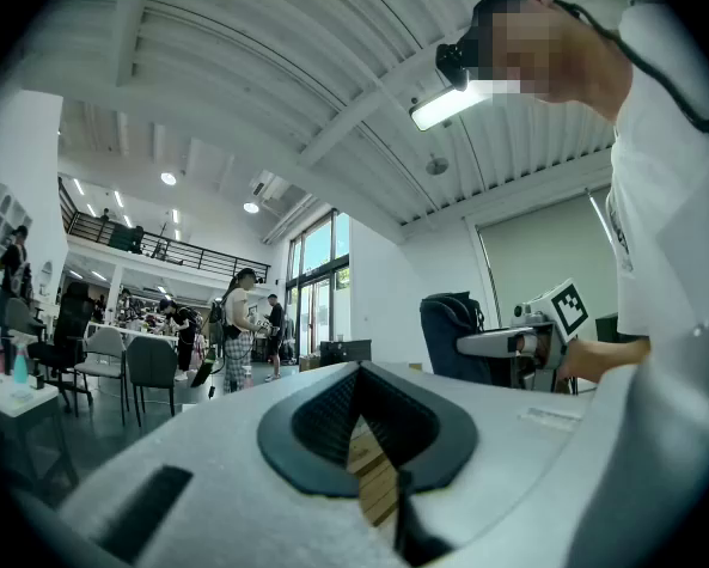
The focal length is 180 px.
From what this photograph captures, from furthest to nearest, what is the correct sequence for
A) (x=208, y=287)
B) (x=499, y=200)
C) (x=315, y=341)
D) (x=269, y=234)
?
(x=269, y=234)
(x=208, y=287)
(x=315, y=341)
(x=499, y=200)

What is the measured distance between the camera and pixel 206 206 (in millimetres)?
5432

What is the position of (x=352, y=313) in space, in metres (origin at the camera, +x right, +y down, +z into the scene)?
(-0.046, 0.596, 3.553)

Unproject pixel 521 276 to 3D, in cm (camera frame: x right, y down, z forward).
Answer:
(212.3, -7.0, 180.7)

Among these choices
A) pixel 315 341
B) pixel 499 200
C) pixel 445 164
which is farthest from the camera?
pixel 315 341

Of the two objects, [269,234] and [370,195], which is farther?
[269,234]

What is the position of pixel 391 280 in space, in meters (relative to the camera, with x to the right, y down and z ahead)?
(0.635, -0.060, 3.047)

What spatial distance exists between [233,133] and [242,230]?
6.583 meters

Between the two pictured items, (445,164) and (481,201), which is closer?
(445,164)

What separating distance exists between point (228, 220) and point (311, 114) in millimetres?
6872

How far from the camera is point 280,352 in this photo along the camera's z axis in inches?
185.67

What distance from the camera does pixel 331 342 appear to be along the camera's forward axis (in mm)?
2467

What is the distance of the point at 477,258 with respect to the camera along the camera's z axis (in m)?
2.107

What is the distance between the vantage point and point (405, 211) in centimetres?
254.9

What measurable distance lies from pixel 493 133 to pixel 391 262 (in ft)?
7.658

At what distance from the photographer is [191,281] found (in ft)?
16.299

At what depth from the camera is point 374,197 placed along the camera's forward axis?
223.4 centimetres

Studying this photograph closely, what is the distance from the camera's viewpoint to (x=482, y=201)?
204.6 centimetres

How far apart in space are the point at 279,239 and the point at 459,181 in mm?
6938

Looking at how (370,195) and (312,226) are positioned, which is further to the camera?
(312,226)

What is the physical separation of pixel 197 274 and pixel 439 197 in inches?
288.80

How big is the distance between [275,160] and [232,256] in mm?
6246

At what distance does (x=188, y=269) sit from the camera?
4.896m
